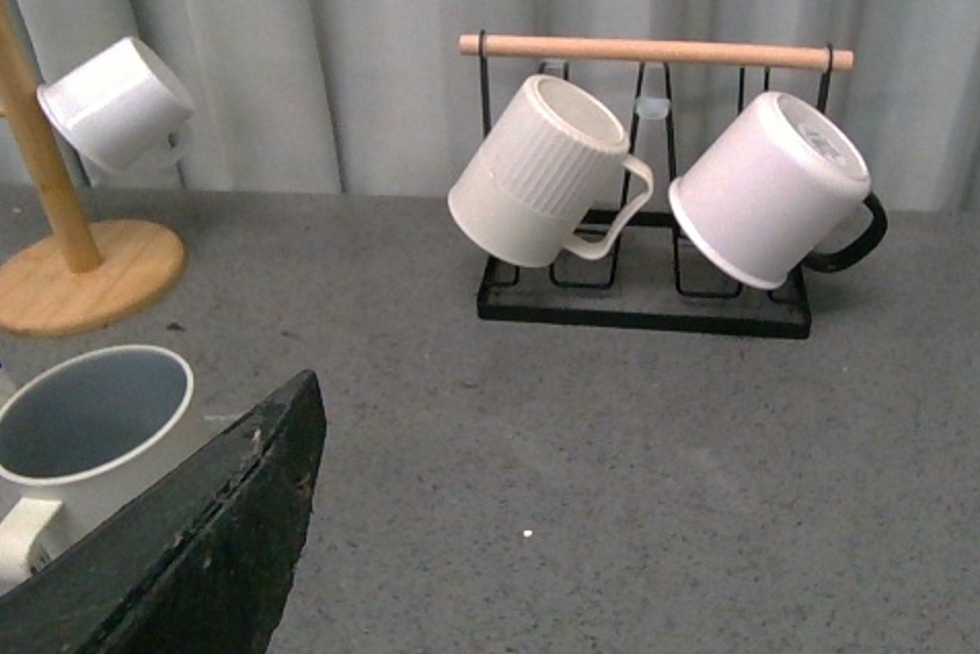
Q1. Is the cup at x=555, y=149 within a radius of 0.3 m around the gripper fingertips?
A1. nope

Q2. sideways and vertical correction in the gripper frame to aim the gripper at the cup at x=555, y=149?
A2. left by 0.021 m, down by 0.139 m

